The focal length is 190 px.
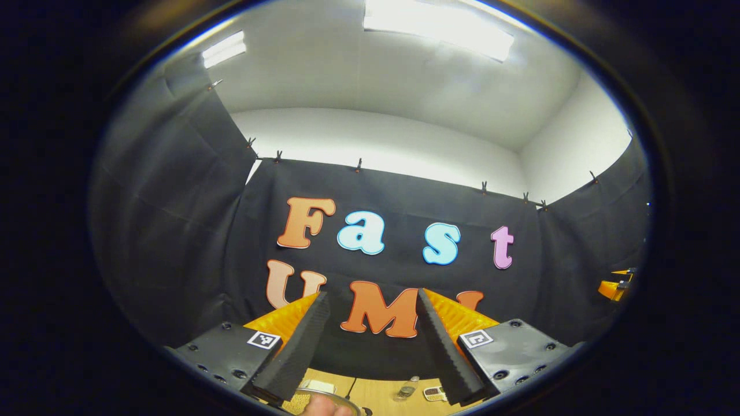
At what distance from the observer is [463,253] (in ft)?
1.726

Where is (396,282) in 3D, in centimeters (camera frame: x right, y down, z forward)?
(8.9, 27.6, 56.6)

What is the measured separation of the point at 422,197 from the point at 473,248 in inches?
10.45

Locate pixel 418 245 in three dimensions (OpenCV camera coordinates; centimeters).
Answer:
(15.9, 13.2, 57.4)

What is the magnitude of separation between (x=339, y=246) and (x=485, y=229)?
0.523 m

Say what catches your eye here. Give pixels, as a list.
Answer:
- clear bottle (406, 390)

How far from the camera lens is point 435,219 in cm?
58.3

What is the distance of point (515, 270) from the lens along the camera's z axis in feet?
1.488

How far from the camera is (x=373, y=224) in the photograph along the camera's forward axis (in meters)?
0.631

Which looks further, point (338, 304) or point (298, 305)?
point (338, 304)

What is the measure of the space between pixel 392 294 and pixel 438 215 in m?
0.344

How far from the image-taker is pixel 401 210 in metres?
0.624

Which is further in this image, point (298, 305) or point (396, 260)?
point (396, 260)

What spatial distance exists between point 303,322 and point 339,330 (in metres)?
0.695

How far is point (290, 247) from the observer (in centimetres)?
70.6

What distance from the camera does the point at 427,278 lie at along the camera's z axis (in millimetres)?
540

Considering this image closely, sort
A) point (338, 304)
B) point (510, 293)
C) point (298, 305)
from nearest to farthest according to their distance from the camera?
1. point (298, 305)
2. point (510, 293)
3. point (338, 304)

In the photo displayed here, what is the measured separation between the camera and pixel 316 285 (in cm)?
64.7
